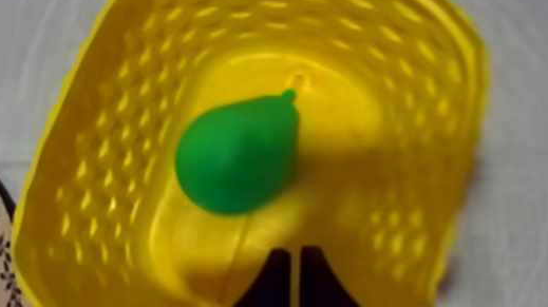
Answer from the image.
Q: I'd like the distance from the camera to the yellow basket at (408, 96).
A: 22.9 centimetres
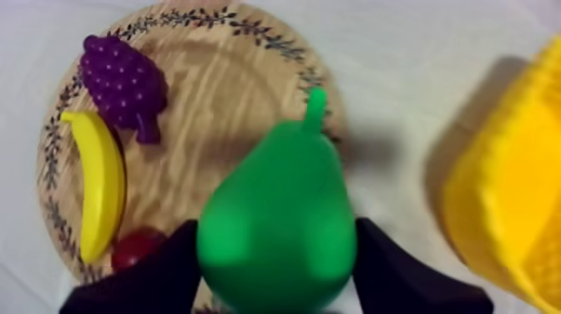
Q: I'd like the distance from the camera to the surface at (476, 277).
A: 25.2 centimetres
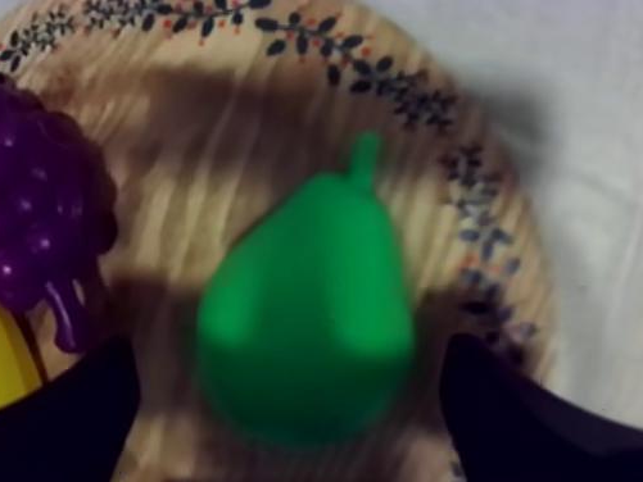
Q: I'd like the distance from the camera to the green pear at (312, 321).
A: 12.1 centimetres
